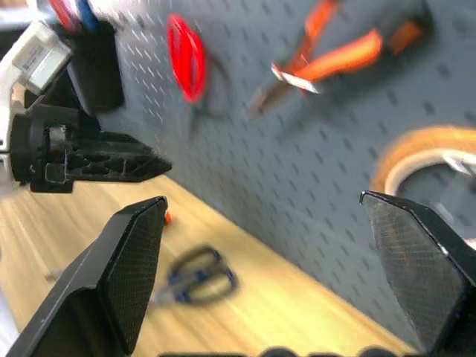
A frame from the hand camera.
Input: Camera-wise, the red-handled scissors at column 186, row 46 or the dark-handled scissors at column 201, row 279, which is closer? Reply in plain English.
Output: Looking at the red-handled scissors at column 186, row 46 and the dark-handled scissors at column 201, row 279, the camera sits closer to the red-handled scissors.
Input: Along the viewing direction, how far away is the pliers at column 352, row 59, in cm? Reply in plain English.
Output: The distance between the lens and the pliers at column 352, row 59 is 19.5 cm.
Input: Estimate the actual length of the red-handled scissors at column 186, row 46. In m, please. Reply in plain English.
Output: Lengthwise, the red-handled scissors at column 186, row 46 comes in at around 0.100 m.
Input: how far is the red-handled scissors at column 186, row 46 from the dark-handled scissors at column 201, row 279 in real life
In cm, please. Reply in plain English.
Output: A straight line from the dark-handled scissors at column 201, row 279 to the red-handled scissors at column 186, row 46 would be 28.5 cm long.
